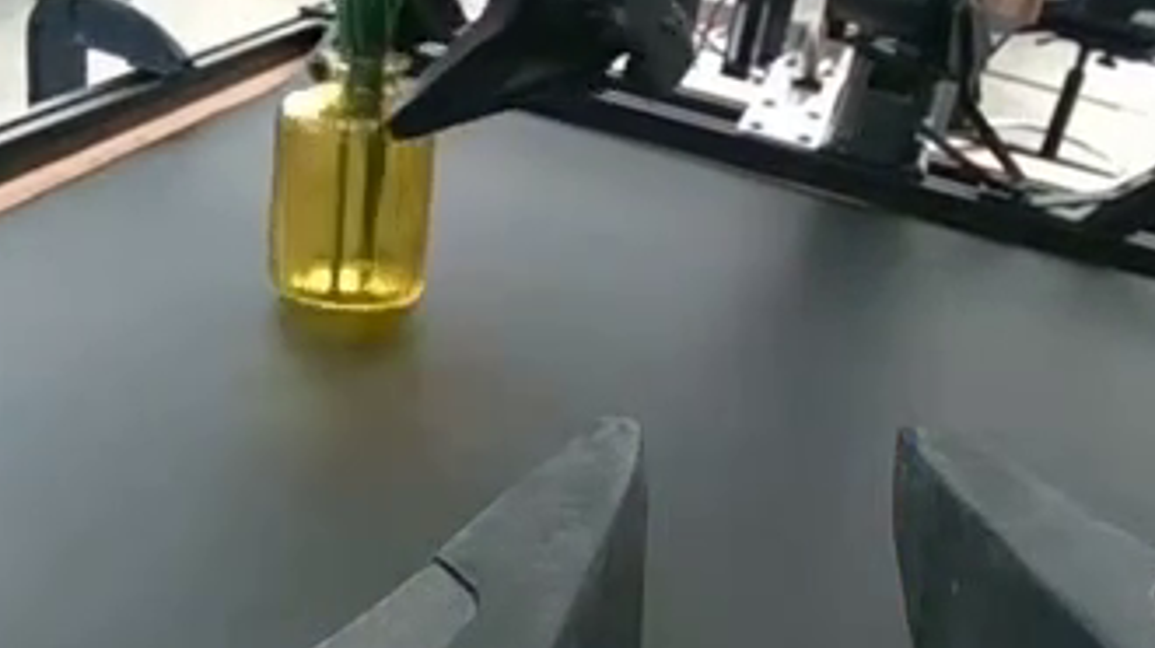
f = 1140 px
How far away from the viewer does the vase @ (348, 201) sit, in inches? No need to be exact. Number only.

17

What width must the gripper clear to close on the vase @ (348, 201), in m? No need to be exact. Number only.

0.06

